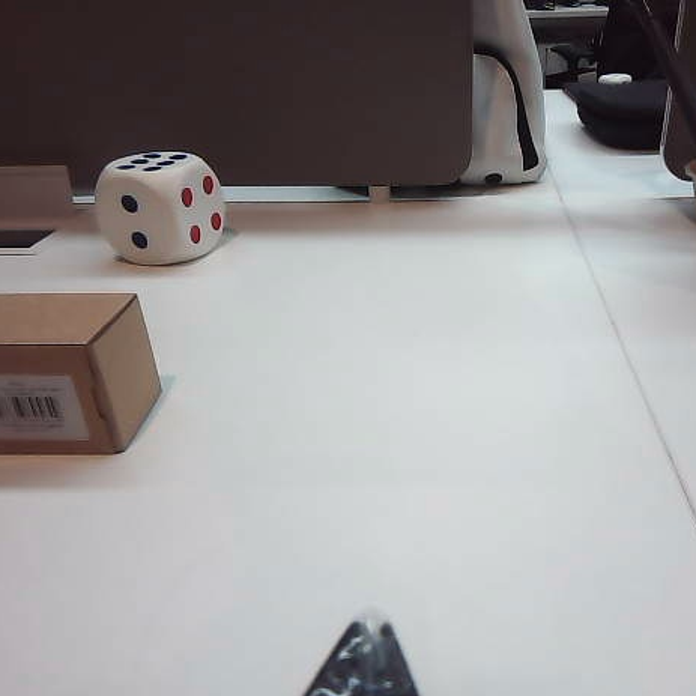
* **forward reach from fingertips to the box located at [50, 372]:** 22.5 cm.
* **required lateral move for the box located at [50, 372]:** Left.
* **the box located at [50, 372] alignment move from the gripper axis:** 18.9 cm to the left / 10.5 cm down.
